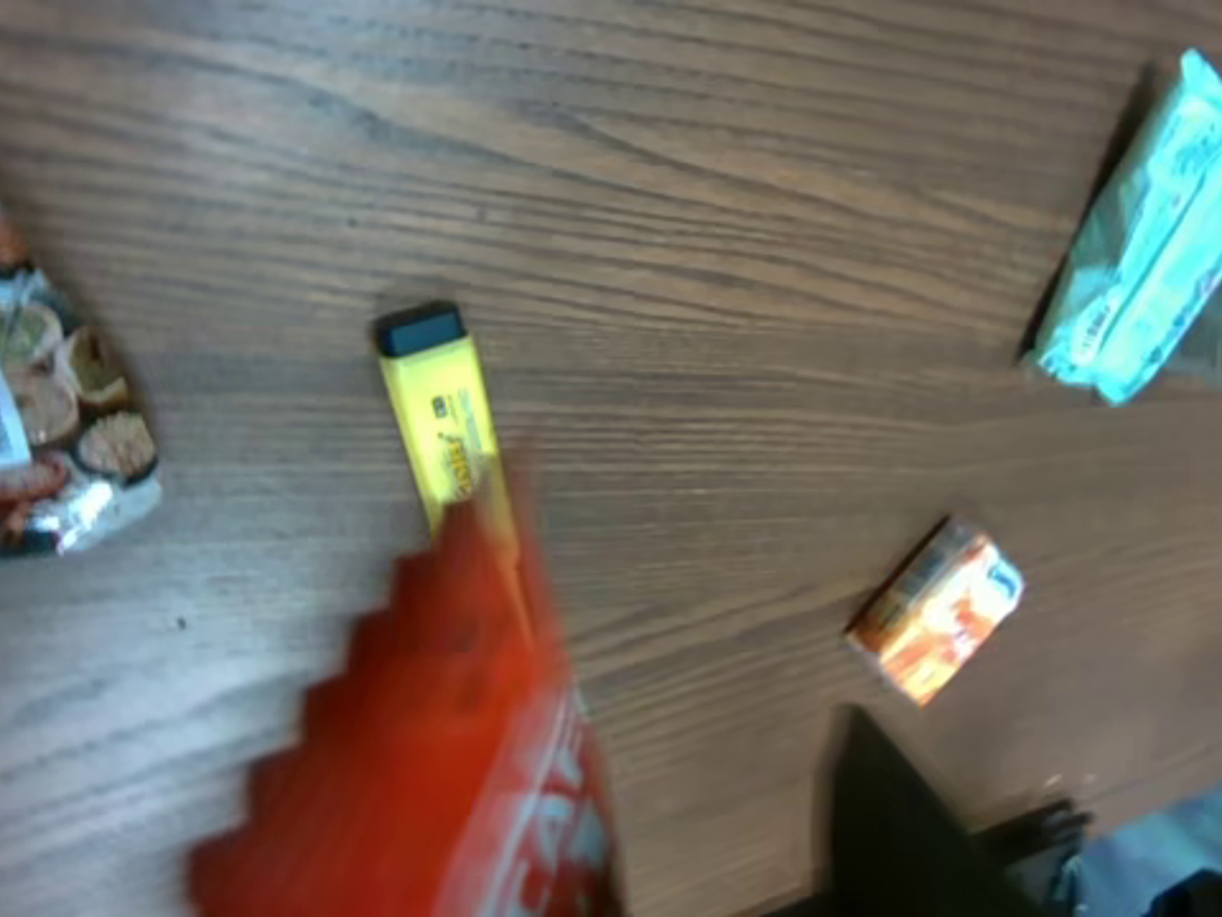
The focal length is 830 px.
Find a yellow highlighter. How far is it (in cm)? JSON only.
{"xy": [421, 340], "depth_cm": 21.8}
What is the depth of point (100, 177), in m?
0.18
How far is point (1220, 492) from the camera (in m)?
0.51
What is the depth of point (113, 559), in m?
0.21
